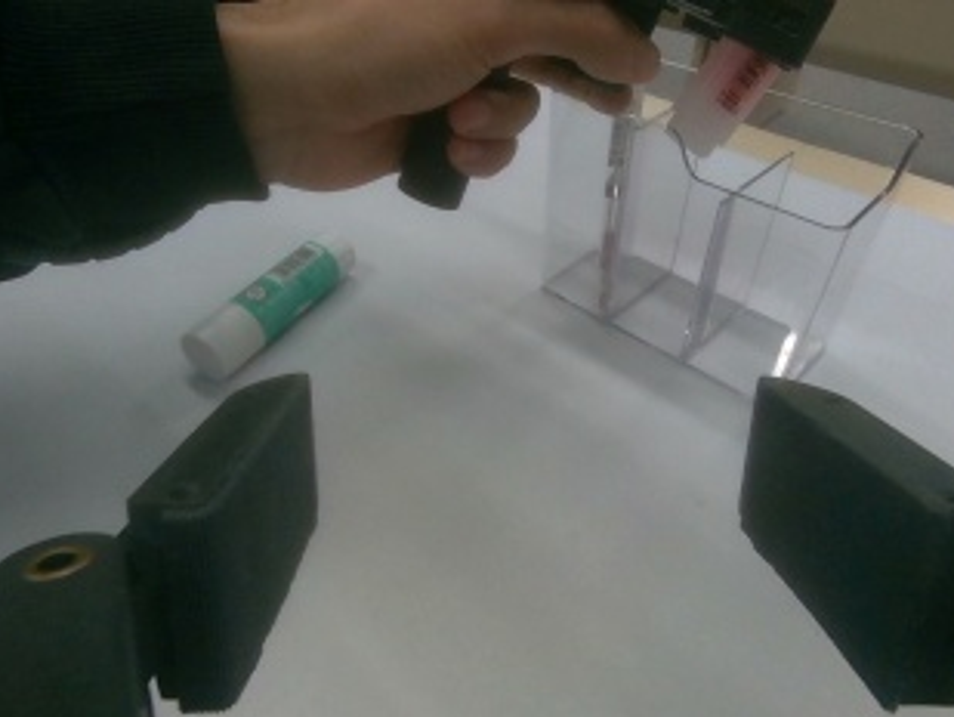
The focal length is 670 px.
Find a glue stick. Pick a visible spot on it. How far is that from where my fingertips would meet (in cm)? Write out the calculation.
Where the fingertips would meet: pixel (521, 409), depth ≈ 11.2 cm
Glue stick: pixel (248, 322), depth ≈ 29.5 cm
Ahead = object depth - fingertip depth = 29.5 - 11.2 = 18.3 cm
Right of the fingertips ≈ -10.5 cm
Down from the fingertips ≈ -2.7 cm
Distance = √(ahead² + right² + down²) = √(18.3² + (-10.5)² + (-2.7)²) = 21.3 cm
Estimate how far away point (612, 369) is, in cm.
30.0
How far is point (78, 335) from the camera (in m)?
0.323
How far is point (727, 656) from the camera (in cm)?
20.5
